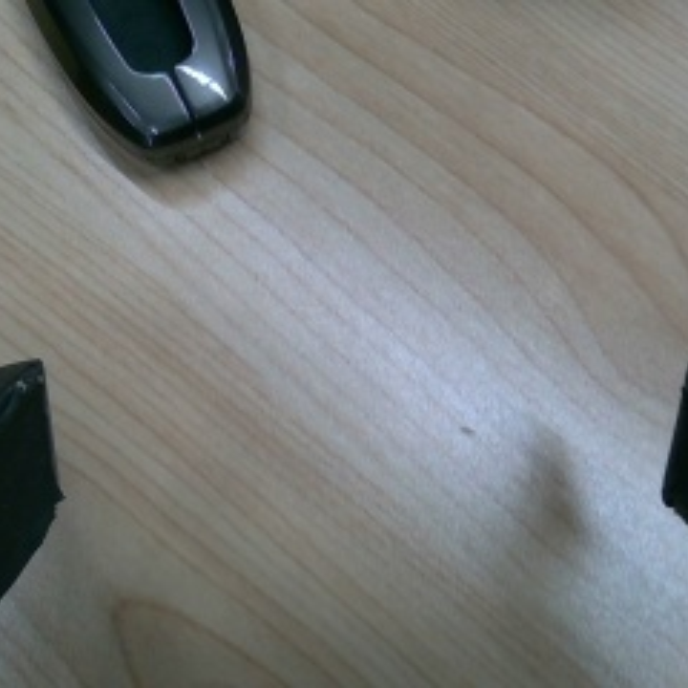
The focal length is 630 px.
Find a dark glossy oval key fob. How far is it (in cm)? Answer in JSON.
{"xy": [153, 58], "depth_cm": 12.6}
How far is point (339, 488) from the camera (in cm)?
11.6
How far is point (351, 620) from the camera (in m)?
0.11
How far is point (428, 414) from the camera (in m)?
0.12
